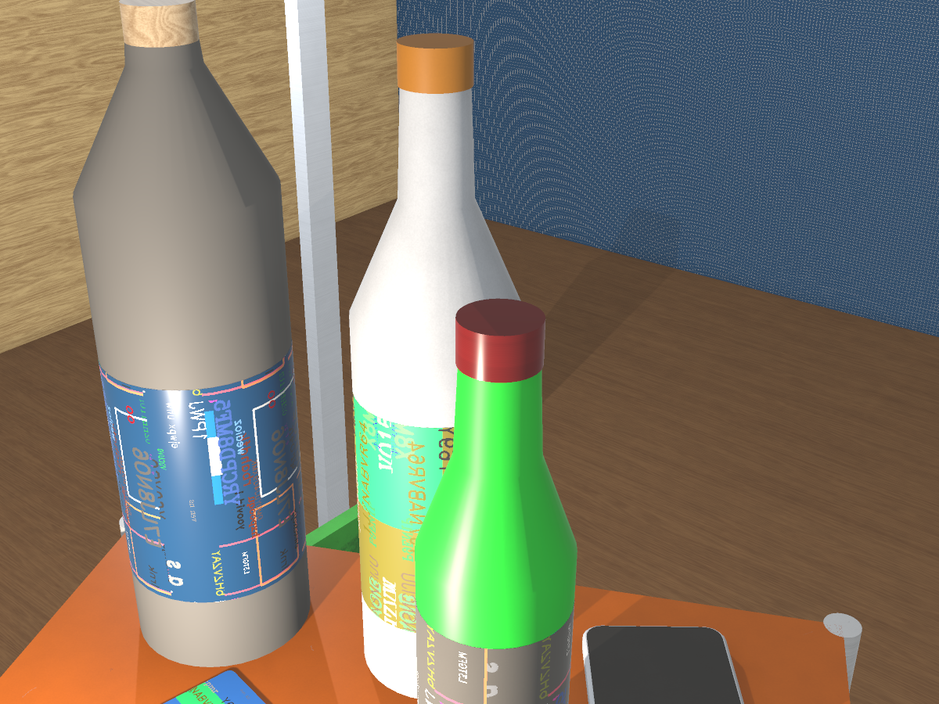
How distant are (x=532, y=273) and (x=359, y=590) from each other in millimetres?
3594

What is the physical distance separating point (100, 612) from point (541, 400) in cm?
32.4

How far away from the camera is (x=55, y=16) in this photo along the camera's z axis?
3.386 metres

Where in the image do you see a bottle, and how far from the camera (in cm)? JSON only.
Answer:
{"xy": [496, 529], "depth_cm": 38.7}

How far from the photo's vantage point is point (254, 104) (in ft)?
13.501

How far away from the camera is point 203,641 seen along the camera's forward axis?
1.802ft

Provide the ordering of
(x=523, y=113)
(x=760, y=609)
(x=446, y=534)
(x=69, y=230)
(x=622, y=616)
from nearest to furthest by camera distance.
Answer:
(x=446, y=534), (x=622, y=616), (x=760, y=609), (x=69, y=230), (x=523, y=113)

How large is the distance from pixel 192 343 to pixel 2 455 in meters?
2.783

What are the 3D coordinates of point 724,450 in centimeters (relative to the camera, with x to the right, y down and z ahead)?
(69.1, 26.8, 305.2)

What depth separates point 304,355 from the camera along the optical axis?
11.650ft

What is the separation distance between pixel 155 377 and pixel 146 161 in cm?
9.3

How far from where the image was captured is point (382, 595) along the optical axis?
52.1 cm

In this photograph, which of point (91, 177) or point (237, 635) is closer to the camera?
point (91, 177)

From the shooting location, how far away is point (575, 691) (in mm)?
543

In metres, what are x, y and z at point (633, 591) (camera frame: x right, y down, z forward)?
(0.365, 0.534, 2.512)

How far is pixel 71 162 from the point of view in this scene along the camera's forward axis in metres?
3.567

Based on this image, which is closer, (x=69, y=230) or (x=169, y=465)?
(x=169, y=465)

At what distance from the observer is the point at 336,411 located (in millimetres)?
2275
